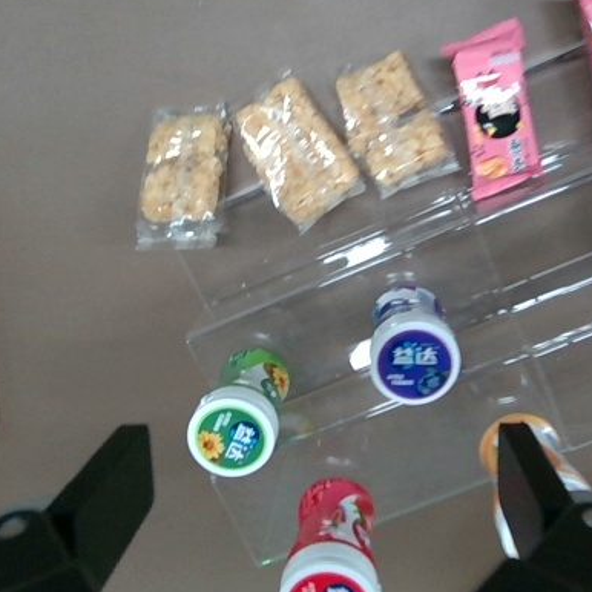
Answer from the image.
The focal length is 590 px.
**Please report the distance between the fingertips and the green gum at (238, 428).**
0.230 m

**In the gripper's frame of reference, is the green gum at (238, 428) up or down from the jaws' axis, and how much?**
0.097 m down

